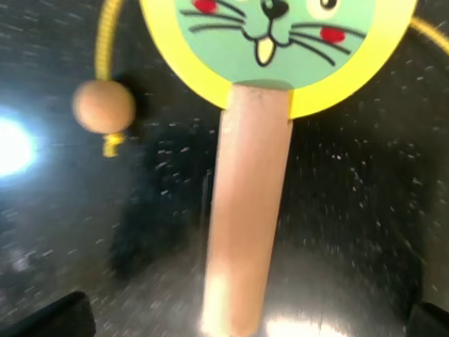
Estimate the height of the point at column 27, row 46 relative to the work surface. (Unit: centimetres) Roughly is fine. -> 0
